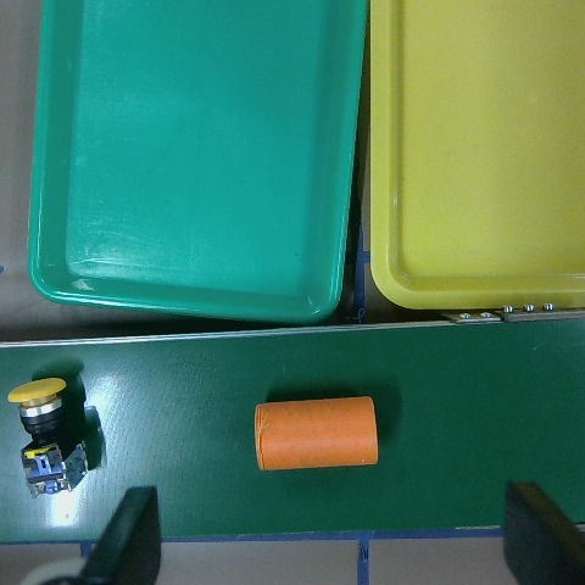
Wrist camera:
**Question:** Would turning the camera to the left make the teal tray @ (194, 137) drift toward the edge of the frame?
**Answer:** no

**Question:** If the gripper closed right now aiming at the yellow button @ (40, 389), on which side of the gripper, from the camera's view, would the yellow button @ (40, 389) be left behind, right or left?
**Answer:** left

